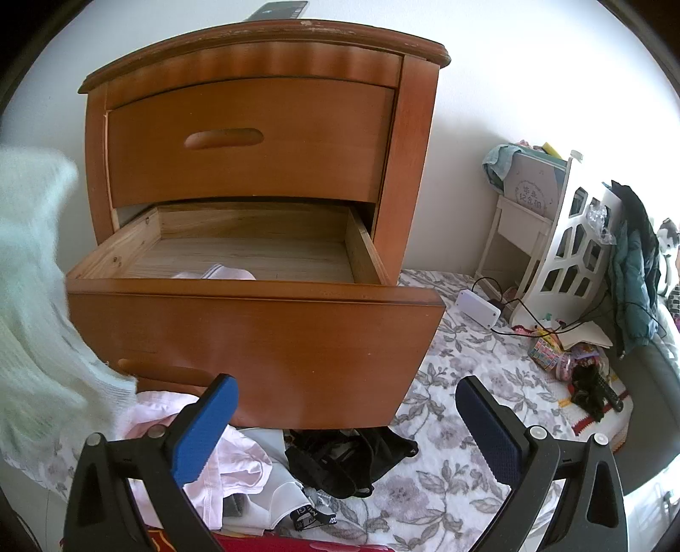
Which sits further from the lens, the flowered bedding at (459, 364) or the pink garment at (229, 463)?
the flowered bedding
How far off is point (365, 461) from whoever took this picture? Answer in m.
0.267 meters
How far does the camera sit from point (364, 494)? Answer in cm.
24.8 centimeters
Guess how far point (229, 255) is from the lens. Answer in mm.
356 millimeters
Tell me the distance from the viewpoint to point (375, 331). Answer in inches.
5.9 inches
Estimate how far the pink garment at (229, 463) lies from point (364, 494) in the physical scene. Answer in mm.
185 millimeters
